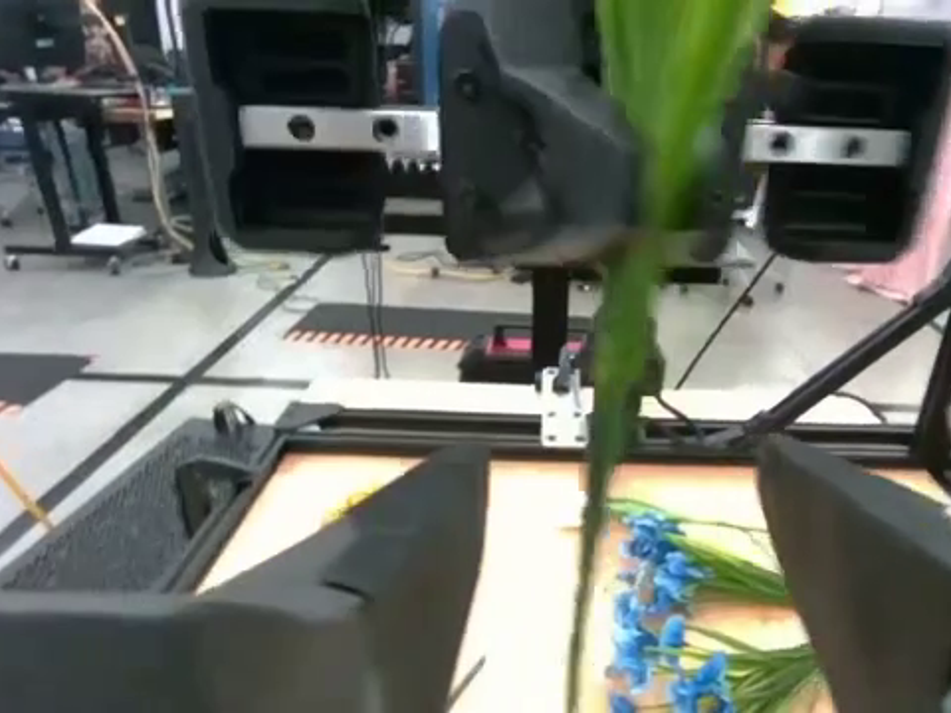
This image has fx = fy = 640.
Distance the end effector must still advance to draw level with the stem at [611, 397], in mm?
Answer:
21 millimetres
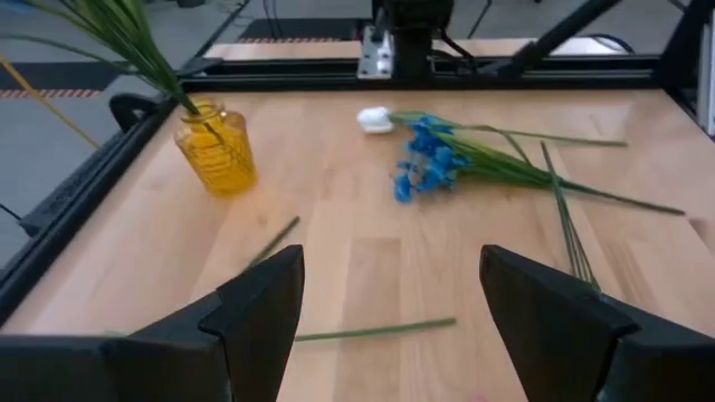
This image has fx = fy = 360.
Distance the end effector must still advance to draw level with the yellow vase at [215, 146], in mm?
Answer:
266 millimetres
